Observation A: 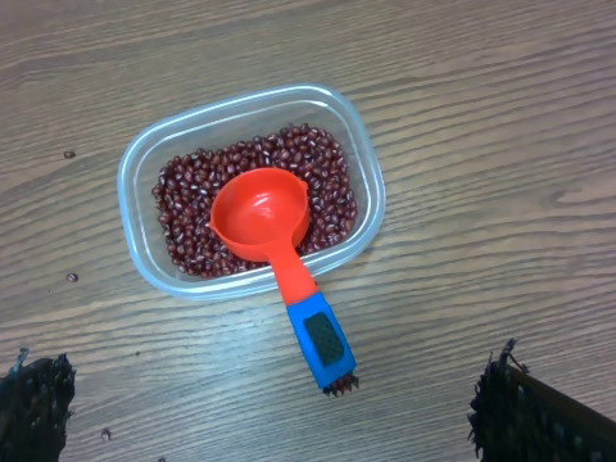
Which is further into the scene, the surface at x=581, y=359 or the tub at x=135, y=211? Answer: It would be the surface at x=581, y=359.
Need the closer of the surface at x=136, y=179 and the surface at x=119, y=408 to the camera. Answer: Looks like the surface at x=136, y=179.
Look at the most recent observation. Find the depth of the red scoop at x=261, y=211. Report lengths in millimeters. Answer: Estimated at 291 millimetres.
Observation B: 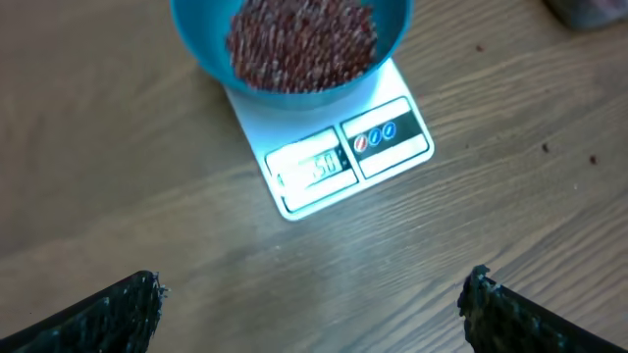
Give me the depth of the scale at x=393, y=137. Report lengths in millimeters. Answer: It's about 289 millimetres away.
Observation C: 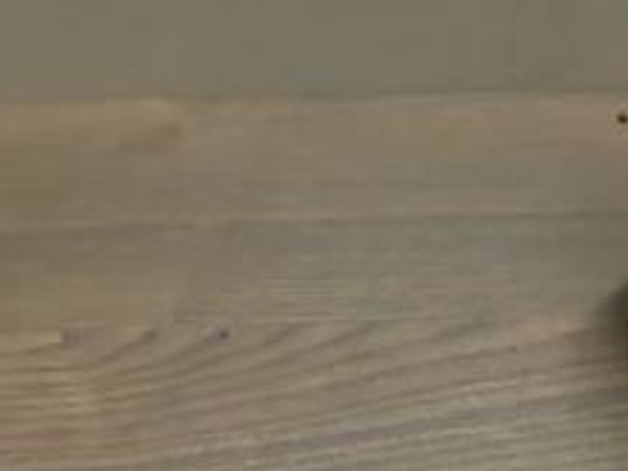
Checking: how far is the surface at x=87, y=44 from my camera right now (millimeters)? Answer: 600 millimetres, roughly.
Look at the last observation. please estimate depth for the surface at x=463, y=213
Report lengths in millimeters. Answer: Roughly 486 millimetres.
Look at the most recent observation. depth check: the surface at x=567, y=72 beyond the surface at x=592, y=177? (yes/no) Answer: Yes.
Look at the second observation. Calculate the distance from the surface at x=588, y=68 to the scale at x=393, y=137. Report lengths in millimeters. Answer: I get 231 millimetres.
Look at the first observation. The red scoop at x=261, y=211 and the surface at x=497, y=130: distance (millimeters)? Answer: About 194 millimetres, straight-line.
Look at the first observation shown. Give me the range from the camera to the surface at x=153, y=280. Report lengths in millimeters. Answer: Around 242 millimetres.
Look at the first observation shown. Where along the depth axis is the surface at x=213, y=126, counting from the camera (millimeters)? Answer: Roughly 269 millimetres.
